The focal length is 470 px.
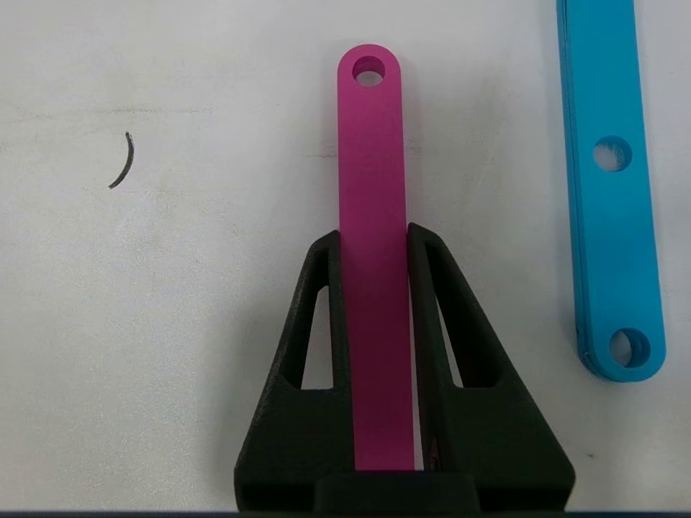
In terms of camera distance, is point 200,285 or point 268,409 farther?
point 200,285

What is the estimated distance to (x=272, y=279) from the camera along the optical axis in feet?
0.425

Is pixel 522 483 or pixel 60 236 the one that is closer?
pixel 522 483

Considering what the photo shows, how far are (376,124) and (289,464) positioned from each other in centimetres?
9.0

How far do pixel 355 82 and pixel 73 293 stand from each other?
0.326ft

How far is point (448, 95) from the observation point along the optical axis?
135mm

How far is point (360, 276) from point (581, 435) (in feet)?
0.229

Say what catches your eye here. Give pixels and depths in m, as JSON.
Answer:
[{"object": "pink strip", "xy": [371, 180], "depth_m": 0.126}]

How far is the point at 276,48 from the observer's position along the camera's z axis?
0.140m

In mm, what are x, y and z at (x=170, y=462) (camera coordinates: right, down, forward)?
(-47, 55, 123)

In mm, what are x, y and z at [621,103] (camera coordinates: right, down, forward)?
(74, -41, 126)

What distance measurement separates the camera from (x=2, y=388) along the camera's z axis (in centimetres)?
12.8

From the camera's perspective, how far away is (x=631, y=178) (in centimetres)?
12.3

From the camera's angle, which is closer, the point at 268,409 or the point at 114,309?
the point at 268,409

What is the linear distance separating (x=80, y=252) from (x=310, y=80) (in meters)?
0.083

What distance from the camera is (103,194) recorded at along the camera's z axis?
0.135 meters

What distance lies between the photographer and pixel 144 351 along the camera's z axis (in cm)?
12.8

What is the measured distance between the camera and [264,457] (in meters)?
0.074
